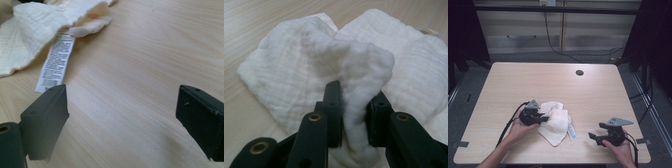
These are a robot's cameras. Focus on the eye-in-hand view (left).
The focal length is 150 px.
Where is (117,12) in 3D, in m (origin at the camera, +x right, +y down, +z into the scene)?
(0.008, -0.107, 0.226)

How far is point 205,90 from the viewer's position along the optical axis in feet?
0.451

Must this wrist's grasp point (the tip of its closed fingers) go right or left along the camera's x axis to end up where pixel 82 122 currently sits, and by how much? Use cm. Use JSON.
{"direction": "left", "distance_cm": 3.2}

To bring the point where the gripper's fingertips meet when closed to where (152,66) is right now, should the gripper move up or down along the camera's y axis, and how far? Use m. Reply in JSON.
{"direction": "up", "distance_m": 0.026}

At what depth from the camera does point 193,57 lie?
6.31 inches

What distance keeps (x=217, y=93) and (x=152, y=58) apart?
6.8 cm

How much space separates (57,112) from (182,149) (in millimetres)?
94

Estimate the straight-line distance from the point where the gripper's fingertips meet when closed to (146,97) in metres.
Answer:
0.039

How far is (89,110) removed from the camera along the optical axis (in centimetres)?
14.0

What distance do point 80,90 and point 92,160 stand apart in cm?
6.8

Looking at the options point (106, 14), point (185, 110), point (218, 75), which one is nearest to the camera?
point (185, 110)

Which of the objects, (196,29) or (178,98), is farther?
(196,29)

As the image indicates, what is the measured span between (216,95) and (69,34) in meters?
0.158

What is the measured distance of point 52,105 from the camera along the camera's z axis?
7.2 centimetres

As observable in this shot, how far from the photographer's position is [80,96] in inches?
5.91

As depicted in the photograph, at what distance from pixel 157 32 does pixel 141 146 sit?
13.7cm

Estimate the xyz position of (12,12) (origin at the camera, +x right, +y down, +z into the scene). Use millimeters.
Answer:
(-185, -133, 275)

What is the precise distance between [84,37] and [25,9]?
0.257 ft

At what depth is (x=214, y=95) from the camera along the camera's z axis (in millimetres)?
134

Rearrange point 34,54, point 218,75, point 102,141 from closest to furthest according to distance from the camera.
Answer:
point 102,141 → point 218,75 → point 34,54

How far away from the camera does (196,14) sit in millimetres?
199

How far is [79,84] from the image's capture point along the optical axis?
0.522 feet

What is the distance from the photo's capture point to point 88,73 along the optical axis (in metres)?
0.165

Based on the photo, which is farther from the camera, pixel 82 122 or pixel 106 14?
pixel 106 14

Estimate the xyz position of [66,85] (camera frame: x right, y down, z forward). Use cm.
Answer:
(-4.8, 0.2, 16.0)

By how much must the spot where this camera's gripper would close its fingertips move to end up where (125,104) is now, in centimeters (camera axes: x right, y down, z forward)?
(0.6, 1.0, 2.7)

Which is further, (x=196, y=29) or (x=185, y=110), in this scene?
(x=196, y=29)
